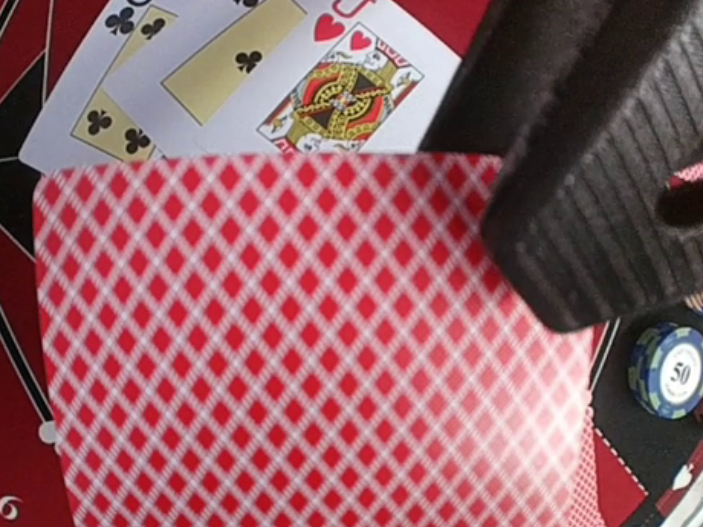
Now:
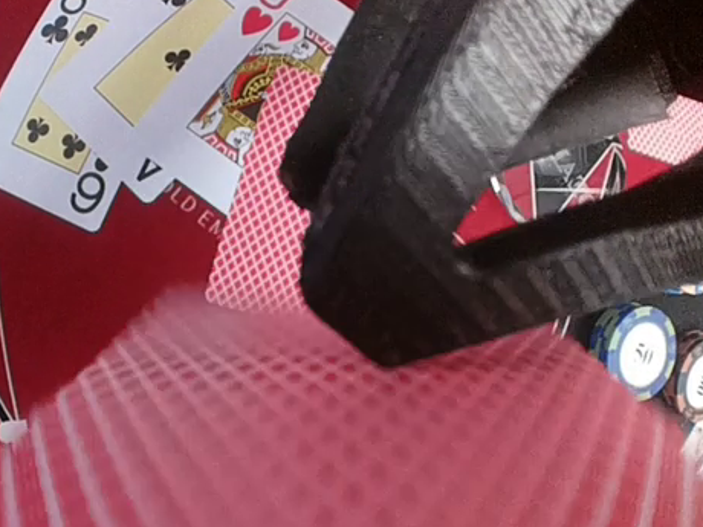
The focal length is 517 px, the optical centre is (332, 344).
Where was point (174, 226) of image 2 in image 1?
hidden
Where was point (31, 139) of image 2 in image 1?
[91, 131]
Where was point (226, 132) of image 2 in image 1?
[297, 137]
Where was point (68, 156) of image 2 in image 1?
[131, 151]
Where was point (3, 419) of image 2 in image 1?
[47, 418]
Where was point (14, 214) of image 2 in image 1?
hidden
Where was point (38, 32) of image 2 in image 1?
[102, 22]
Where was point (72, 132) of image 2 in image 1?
[136, 126]
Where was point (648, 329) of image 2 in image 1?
[687, 348]
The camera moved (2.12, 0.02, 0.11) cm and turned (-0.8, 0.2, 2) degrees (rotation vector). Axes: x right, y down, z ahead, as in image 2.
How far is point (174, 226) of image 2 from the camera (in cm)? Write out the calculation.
In image 1: hidden, so can't triangulate
Estimated depth ~ 16.9 cm
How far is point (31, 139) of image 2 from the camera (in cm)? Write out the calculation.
In image 1: (91, 131)
Lens distortion: too large to triangulate
Estimated depth ~ 15.5 cm
